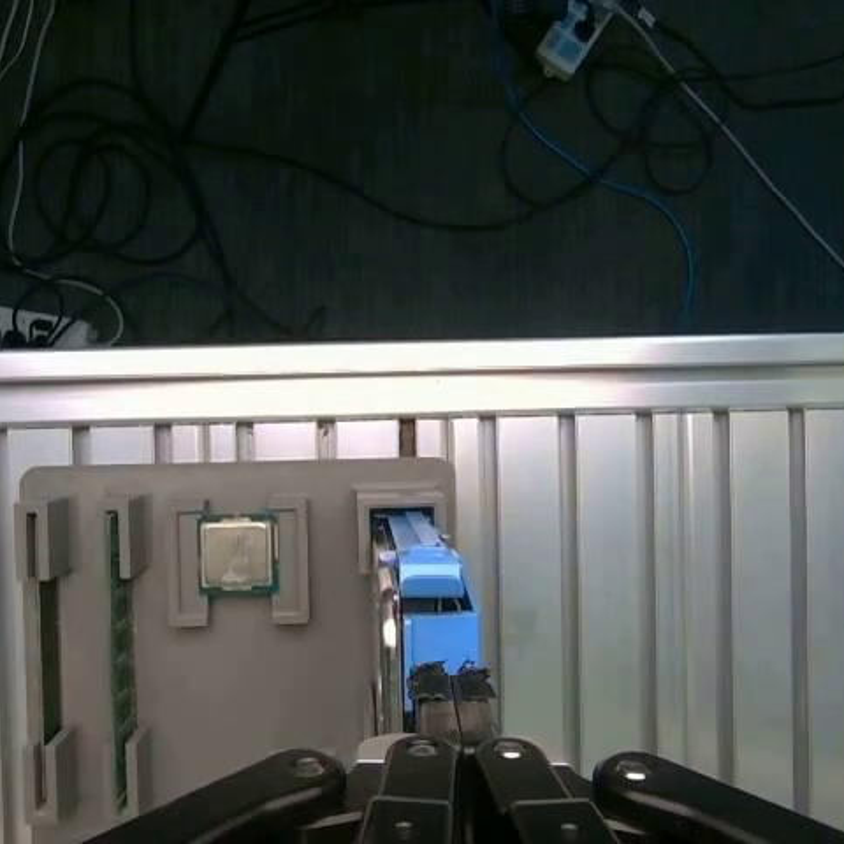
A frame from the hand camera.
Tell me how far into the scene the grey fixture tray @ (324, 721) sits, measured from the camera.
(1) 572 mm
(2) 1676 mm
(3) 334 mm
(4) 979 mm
3
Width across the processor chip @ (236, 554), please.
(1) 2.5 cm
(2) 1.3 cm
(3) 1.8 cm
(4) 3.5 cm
4
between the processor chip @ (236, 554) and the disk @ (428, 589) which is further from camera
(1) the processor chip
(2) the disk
1
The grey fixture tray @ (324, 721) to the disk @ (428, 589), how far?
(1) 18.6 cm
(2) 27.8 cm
1
